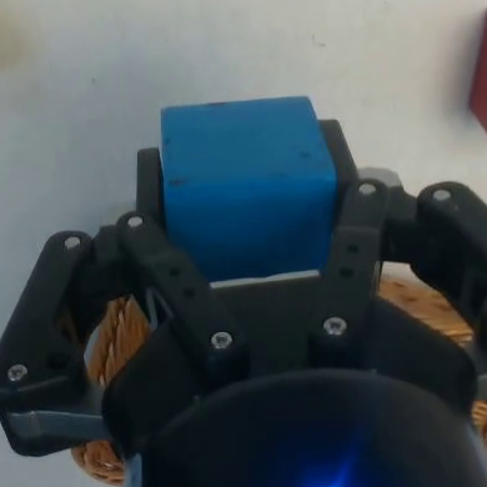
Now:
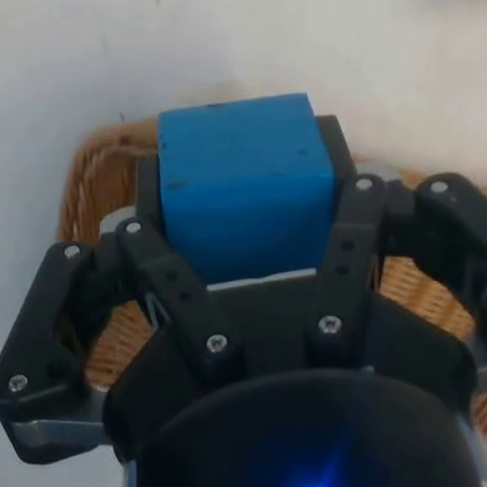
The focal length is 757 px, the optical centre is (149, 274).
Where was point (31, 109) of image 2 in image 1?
[65, 223]
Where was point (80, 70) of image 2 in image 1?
[116, 190]
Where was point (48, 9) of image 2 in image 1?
[89, 136]
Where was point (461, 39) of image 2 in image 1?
out of view
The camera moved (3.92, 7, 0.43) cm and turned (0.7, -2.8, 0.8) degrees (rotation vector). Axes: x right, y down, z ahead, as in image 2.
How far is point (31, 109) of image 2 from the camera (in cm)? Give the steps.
Same point in image 1: (65, 223)
Lens distortion: small
With the camera's turn undone = (65, 223) rotated by (-0.7, 2.8, -0.8) degrees = (102, 233)
Parallax in y = 233 - 109 = 124 px
Pixels from centre = 233 - 274 = -41 px
Depth = (focal length * move down - pixels from centre * move ahead) / parallax = (757 * 7 - (-41) * 0.43) / 124 = (5299 - (-17.63)) / 124 = 5316.63 / 124 = 42.9 cm
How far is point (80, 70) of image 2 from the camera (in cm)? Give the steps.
Same point in image 1: (116, 190)
Lens distortion: small
With the camera's turn undone = (116, 190) rotated by (-0.7, 2.8, -0.8) degrees = (152, 200)
Parallax in y = 200 - 70 = 130 px
Pixels from centre = 200 - 274 = -74 px
Depth = (focal length * move down - pixels from centre * move ahead) / parallax = (757 * 7 - (-74) * 0.43) / 130 = (5299 - (-31.82)) / 130 = 5330.82 / 130 = 41.0 cm
